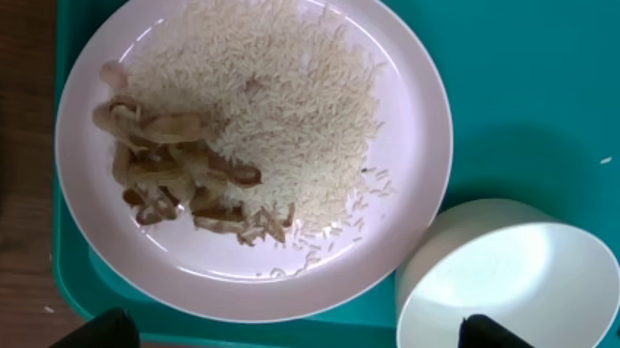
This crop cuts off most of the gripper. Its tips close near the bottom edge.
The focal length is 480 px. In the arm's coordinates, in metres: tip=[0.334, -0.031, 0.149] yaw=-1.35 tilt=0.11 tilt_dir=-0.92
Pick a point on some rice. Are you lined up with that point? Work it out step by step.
Rice: at (250, 60)
Going straight down, the gripper lands at: (268, 121)
Offset right in the picture ~ -0.007 m
Offset up in the picture ~ 0.027 m
Picture right, in the arm's axes = (cos(yaw), sin(yaw)) = (cos(-1.35), sin(-1.35)) = (0.219, -0.976)
Picture up, in the arm's axes = (-sin(yaw), cos(yaw)) = (0.976, 0.219)
Move = offset right * picture right + offset up * picture up = -0.007 * (0.219, -0.976) + 0.027 * (0.976, 0.219) = (0.025, 0.013) m
Target = tip + move = (0.334, -0.031) + (0.025, 0.013) = (0.359, -0.018) m
Distance to move = sqrt(0.025**2 + 0.013**2) = 0.028 m
Lined up (within 0.02 m)? 0.028 >= 0.02, so no
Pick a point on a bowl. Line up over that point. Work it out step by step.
Bowl: at (508, 265)
Going straight down, the gripper lands at: (268, 121)
Offset right in the picture ~ 0.142 m
Offset up in the picture ~ -0.098 m
Picture right, in the arm's axes = (cos(yaw), sin(yaw)) = (cos(-1.35), sin(-1.35)) = (0.219, -0.976)
Picture up, in the arm's axes = (-sin(yaw), cos(yaw)) = (0.976, 0.219)
Move = offset right * picture right + offset up * picture up = 0.142 * (0.219, -0.976) + (-0.098) * (0.976, 0.219) = (-0.065, -0.160) m
Target = tip + move = (0.334, -0.031) + (-0.065, -0.160) = (0.269, -0.191) m
Distance to move = sqrt((-0.065)**2 + (-0.160)**2) = 0.173 m
Lined up already (within 0.02 m)? 0.173 >= 0.02, so no
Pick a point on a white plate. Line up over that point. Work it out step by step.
White plate: at (215, 278)
Going straight down, the gripper lands at: (268, 121)
Offset right in the picture ~ -0.031 m
Offset up in the picture ~ -0.093 m
Picture right, in the arm's axes = (cos(yaw), sin(yaw)) = (cos(-1.35), sin(-1.35)) = (0.219, -0.976)
Picture up, in the arm's axes = (-sin(yaw), cos(yaw)) = (0.976, 0.219)
Move = offset right * picture right + offset up * picture up = -0.031 * (0.219, -0.976) + (-0.093) * (0.976, 0.219) = (-0.098, 0.010) m
Target = tip + move = (0.334, -0.031) + (-0.098, 0.010) = (0.236, -0.021) m
Distance to move = sqrt((-0.098)**2 + 0.010**2) = 0.099 m
Lined up already (within 0.02 m)? 0.099 >= 0.02, so no
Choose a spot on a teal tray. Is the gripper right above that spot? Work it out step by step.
Teal tray: at (582, 5)
Going straight down, the gripper lands at: (268, 121)
Offset right in the picture ~ 0.153 m
Offset up in the picture ~ 0.051 m
Picture right, in the arm's axes = (cos(yaw), sin(yaw)) = (cos(-1.35), sin(-1.35)) = (0.219, -0.976)
Picture up, in the arm's axes = (-sin(yaw), cos(yaw)) = (0.976, 0.219)
Move = offset right * picture right + offset up * picture up = 0.153 * (0.219, -0.976) + 0.051 * (0.976, 0.219) = (0.083, -0.138) m
Target = tip + move = (0.334, -0.031) + (0.083, -0.138) = (0.417, -0.169) m
Distance to move = sqrt(0.083**2 + (-0.138)**2) = 0.161 m
Lined up (within 0.02 m)? 0.161 >= 0.02, so no
